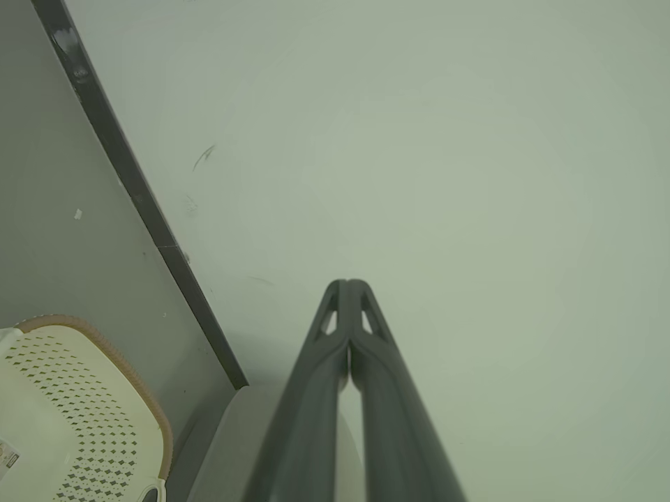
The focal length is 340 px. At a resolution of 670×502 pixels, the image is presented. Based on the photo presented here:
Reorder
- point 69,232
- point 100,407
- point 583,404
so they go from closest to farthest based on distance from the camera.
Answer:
point 100,407 < point 69,232 < point 583,404

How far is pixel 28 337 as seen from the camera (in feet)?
1.160

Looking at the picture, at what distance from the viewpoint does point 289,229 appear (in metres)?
0.604

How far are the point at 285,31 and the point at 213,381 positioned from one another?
73.4cm

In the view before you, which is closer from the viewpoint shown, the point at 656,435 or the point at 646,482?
the point at 656,435

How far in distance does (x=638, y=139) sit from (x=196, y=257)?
29.23 inches

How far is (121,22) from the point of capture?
45.5 centimetres

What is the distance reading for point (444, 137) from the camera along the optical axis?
18.64 inches

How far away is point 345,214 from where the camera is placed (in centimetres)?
56.9

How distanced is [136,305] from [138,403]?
0.736ft

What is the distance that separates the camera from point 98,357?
0.384 metres

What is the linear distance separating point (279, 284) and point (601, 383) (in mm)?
703

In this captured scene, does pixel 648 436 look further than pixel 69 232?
Yes

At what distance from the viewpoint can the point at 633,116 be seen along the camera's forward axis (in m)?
0.409

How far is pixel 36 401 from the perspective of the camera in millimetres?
423

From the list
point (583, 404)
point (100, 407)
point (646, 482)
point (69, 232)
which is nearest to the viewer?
point (100, 407)

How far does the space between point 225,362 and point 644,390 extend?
37.07 inches

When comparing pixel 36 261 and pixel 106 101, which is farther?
pixel 106 101

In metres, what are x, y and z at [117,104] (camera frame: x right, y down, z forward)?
(-0.334, -0.226, 0.522)

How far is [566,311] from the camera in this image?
23.53 inches

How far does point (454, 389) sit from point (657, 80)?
67.5 centimetres

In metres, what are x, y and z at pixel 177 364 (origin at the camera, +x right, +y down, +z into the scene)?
(-0.315, 0.229, 0.701)

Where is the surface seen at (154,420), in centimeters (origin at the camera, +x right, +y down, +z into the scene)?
(-23.3, 22.0, 45.0)
